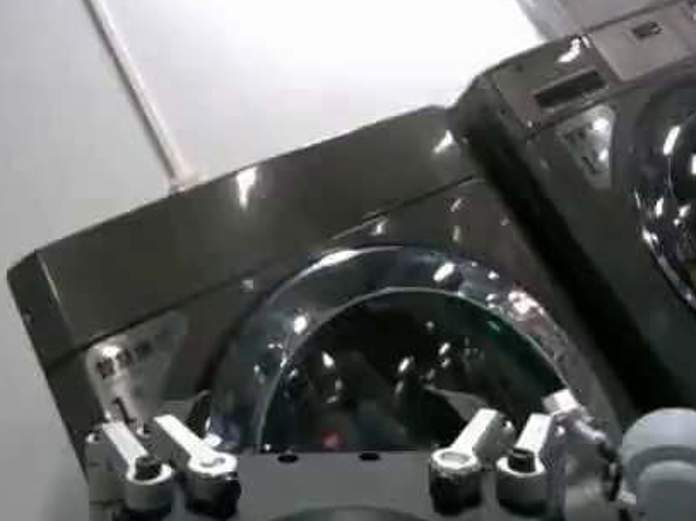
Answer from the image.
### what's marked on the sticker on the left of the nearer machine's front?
dark characters and a number 1

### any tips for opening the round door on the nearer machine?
pull gently at the rim, let it swing on its hinge

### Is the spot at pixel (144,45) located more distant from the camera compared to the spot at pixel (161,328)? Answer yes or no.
yes

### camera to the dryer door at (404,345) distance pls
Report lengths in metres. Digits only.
0.70

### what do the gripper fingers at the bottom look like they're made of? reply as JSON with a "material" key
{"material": "metal"}

